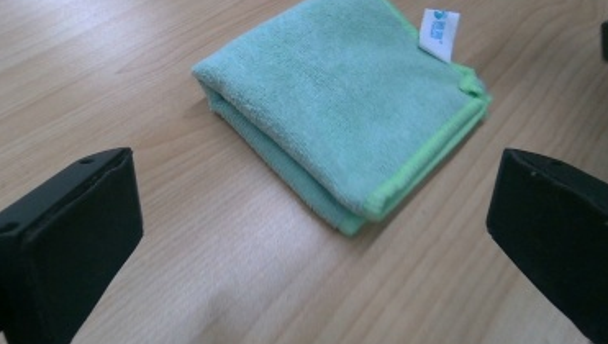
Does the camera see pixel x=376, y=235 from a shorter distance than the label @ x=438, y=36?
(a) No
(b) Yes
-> (b) Yes
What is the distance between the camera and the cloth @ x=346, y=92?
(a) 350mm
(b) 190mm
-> (b) 190mm
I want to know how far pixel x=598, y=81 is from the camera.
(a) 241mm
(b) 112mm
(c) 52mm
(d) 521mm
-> (a) 241mm
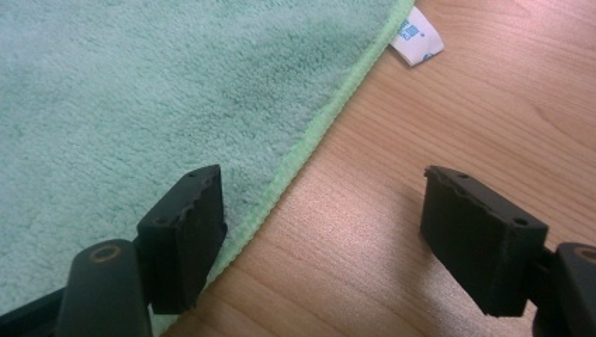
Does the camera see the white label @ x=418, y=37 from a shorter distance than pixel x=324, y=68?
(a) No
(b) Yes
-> (a) No
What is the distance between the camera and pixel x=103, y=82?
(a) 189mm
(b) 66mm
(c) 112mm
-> (c) 112mm
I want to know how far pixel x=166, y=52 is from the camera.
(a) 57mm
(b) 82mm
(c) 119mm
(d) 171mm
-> (c) 119mm
